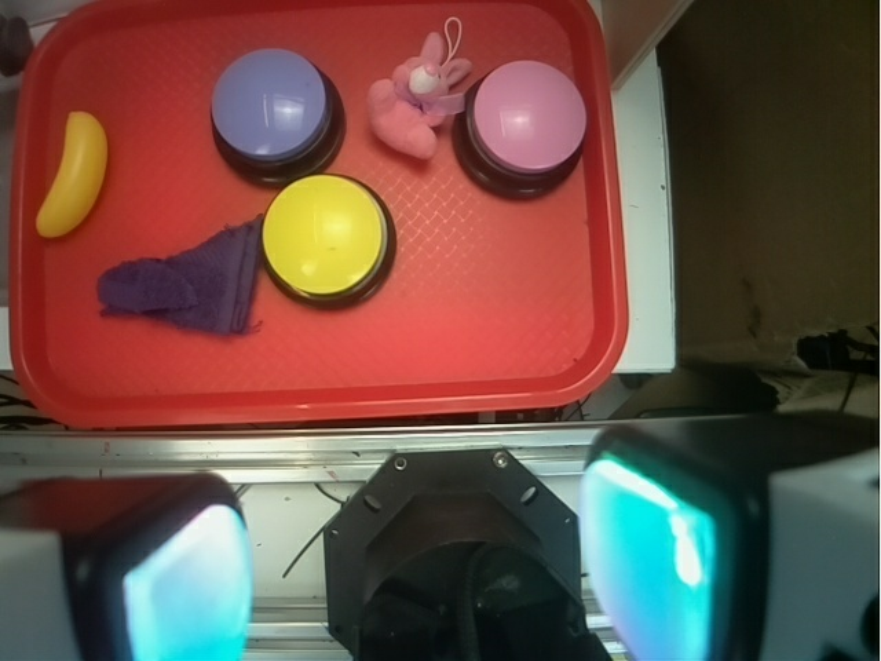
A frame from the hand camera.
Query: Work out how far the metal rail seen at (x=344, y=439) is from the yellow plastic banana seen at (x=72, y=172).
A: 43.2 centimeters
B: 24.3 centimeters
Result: B
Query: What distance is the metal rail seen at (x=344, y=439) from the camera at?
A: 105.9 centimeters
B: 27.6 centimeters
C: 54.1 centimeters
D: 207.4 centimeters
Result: B
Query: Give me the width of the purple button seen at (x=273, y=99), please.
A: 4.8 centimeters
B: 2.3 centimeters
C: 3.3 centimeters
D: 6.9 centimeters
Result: D
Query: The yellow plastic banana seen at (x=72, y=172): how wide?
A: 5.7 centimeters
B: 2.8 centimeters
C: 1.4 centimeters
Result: B
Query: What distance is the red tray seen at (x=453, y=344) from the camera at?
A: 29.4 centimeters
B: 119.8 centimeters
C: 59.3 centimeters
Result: A
